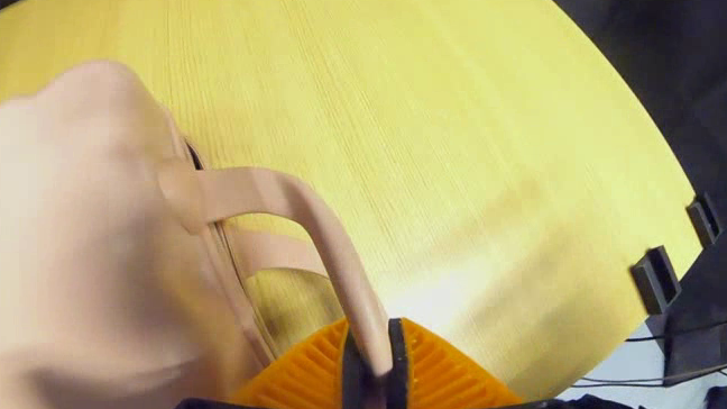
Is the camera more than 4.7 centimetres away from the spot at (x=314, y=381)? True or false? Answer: true
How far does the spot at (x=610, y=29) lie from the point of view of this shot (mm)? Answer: I'd say 536 millimetres.
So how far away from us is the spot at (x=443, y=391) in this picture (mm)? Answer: It's about 88 millimetres away.
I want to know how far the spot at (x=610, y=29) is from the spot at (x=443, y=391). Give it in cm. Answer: Just about 81.4 centimetres.
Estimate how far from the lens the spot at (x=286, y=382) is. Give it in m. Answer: It's roughly 0.092 metres from the lens.
